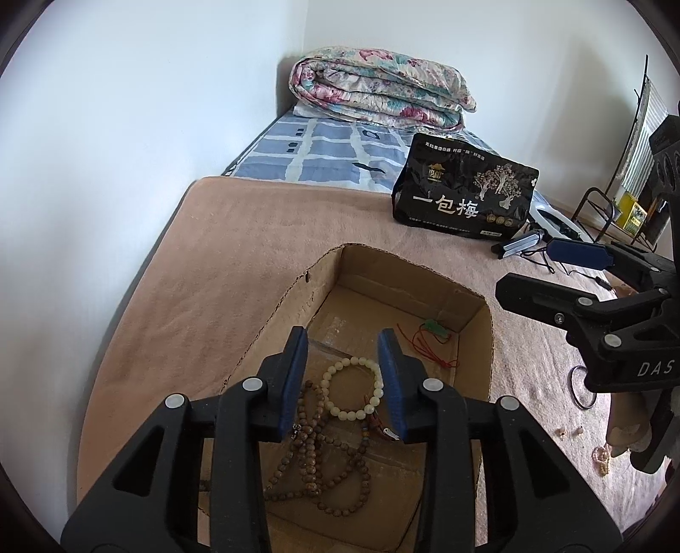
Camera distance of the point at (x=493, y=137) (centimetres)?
About 132.4 centimetres.
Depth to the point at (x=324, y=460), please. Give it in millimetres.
Depth: 162 millimetres.
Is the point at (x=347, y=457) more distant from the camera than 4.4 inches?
Yes.
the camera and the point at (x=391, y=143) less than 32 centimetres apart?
No.
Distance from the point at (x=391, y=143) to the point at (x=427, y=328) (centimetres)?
Just about 66.1 centimetres.
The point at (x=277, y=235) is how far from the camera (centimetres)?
Depth: 34.8 centimetres.
